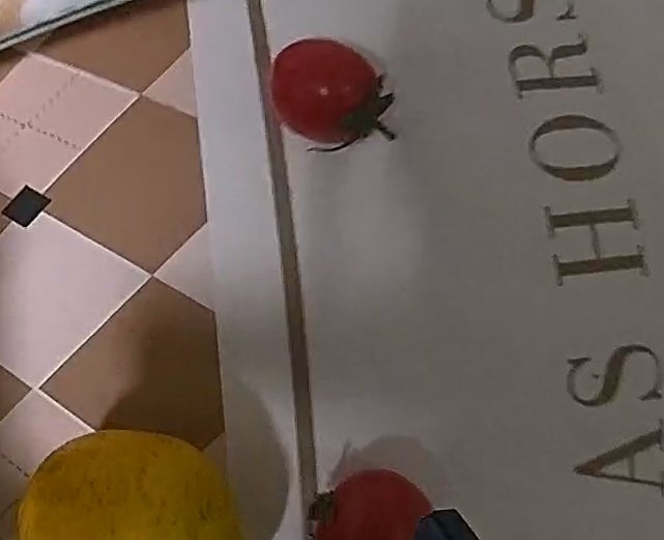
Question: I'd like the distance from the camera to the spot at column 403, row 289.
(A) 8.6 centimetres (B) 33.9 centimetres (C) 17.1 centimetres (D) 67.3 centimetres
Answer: (C)

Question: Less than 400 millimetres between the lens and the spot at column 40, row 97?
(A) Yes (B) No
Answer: (A)

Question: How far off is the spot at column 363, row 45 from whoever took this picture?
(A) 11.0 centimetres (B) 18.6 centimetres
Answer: (B)

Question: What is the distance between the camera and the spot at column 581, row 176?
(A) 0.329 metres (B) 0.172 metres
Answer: (B)

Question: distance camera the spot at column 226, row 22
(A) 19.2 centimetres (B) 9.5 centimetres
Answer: (A)

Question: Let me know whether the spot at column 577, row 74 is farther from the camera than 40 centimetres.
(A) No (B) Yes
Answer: (A)

